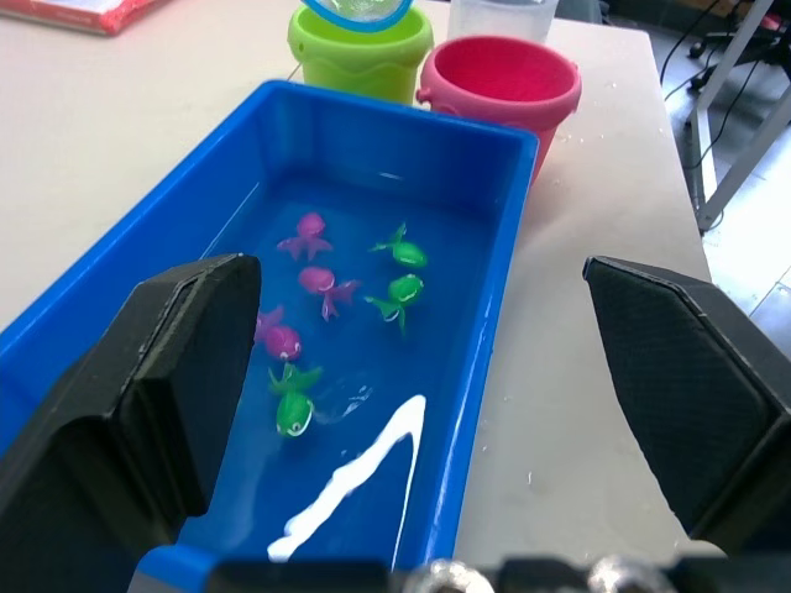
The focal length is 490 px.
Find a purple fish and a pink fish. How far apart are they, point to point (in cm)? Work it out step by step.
Purple fish: at (281, 340), depth ≈ 26.6 cm
Pink fish: at (309, 240), depth ≈ 32.8 cm
Offset in the image plane ≈ 6.2 cm
Depth offset = 32.8 - 26.6 = 6.2 cm
Distance = sqrt(offset in the image plane^2 + depth offset^2) = sqrt(6.2^2 + 6.2^2) = 8.8 cm
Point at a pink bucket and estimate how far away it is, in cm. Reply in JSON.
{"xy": [507, 80], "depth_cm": 38.7}
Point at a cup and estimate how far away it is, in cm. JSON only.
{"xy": [372, 64], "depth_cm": 35.7}
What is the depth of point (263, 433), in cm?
23.7
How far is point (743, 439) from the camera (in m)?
0.06
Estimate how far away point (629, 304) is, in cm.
8.5
